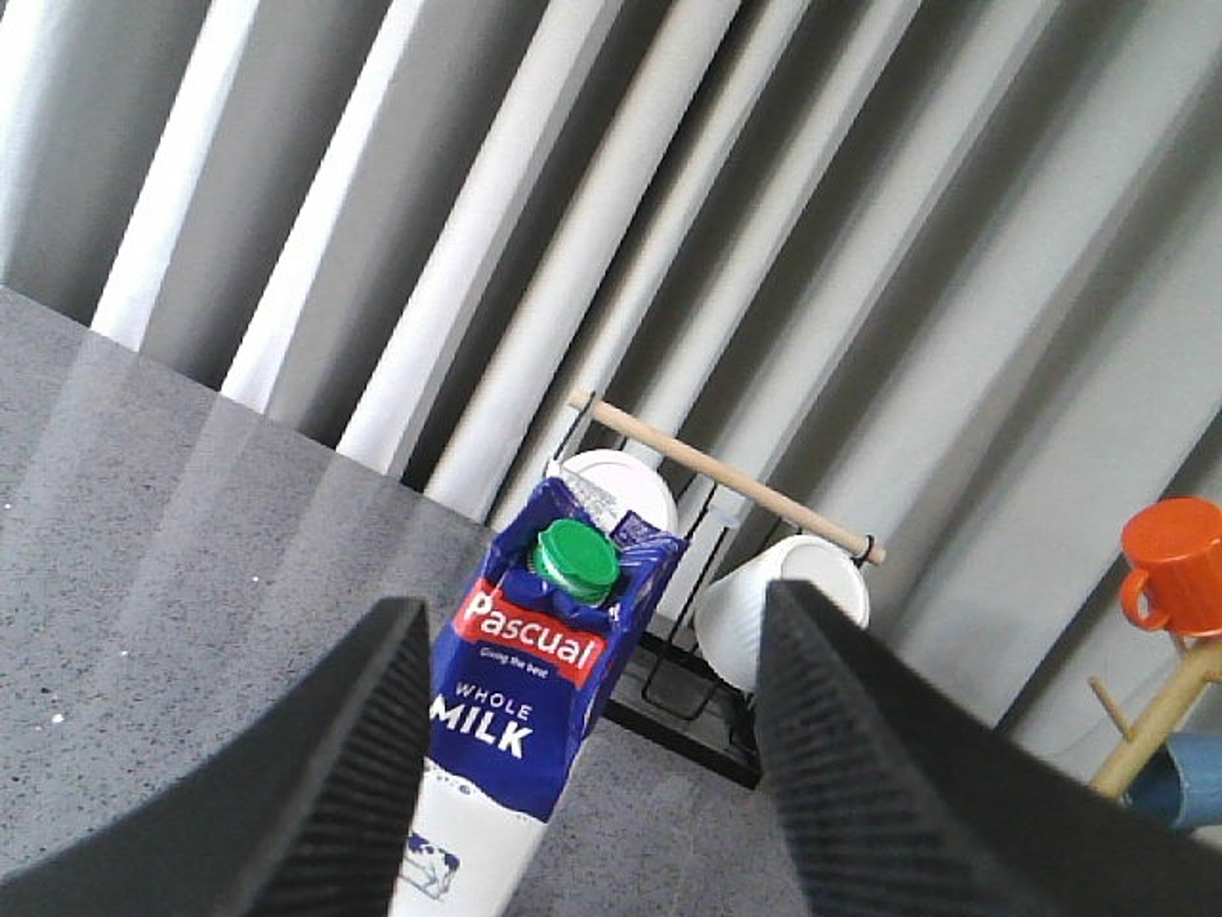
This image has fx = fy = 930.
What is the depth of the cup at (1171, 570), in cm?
64.8
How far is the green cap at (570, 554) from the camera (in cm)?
32.8
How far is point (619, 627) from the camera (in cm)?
31.5
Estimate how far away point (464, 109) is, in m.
0.788
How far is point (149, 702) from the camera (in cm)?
44.1
